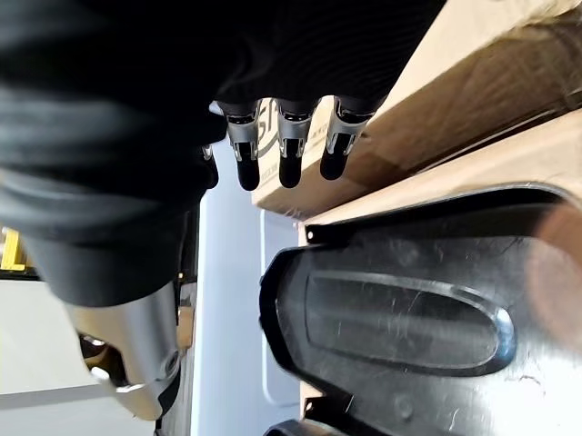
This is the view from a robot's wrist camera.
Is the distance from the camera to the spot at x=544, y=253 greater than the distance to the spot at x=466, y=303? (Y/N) N.
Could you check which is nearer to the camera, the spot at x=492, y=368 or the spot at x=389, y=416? spot at x=492, y=368
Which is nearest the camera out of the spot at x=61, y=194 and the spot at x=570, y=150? spot at x=61, y=194
